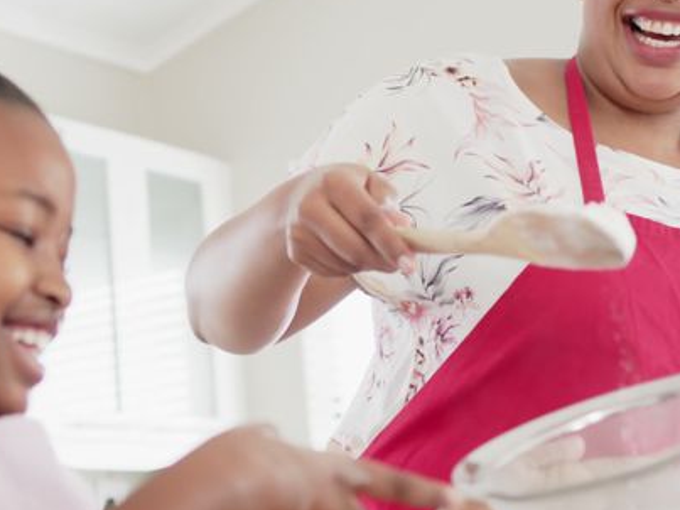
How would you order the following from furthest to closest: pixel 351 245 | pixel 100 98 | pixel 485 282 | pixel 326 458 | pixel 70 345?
pixel 100 98, pixel 70 345, pixel 485 282, pixel 351 245, pixel 326 458

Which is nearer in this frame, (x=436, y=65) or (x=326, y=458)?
(x=326, y=458)

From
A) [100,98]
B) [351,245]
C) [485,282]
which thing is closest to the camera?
[351,245]

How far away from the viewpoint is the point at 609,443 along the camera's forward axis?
2.99 ft

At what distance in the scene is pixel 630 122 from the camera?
1490 millimetres

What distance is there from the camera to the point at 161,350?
4506 millimetres

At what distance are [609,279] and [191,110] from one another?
3.86 m

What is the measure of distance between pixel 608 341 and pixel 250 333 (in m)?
0.32

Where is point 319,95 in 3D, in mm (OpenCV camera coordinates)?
(-64, -485, 4779)

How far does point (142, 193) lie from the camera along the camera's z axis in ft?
14.8

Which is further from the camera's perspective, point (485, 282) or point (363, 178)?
point (485, 282)

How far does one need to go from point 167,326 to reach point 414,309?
3.21 m

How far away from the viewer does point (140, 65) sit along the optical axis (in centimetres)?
513

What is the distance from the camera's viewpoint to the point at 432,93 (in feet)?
4.62

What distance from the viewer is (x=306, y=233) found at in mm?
1123

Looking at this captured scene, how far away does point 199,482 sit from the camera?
2.32ft

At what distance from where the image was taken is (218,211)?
16.0 feet

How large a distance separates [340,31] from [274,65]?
0.85 ft

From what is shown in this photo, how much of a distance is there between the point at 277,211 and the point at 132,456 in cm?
318

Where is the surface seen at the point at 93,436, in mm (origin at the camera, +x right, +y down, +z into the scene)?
(-659, 486, 4136)

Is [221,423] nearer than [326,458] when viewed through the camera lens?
No

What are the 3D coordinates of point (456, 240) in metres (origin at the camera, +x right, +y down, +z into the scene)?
(0.07, -0.01, 0.96)

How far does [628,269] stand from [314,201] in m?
0.34
